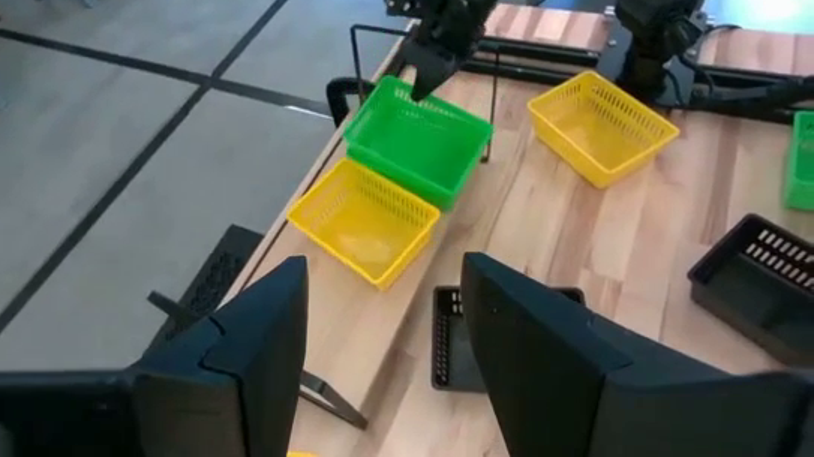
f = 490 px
In image terms, the vertical direction the green basket located at <415, 141> must move to reach the black basket located at <751, 276> is down.
Which way the black basket located at <751, 276> moves to reach the yellow basket located at <595, 125>, left or right in the image: left.
In image terms, the vertical direction the black basket located at <751, 276> must move to reach the yellow basket located at <595, 125> is up.
If the green basket located at <415, 141> were picked up and set down at the black basket located at <751, 276>, it would have traveled across the image to the right.
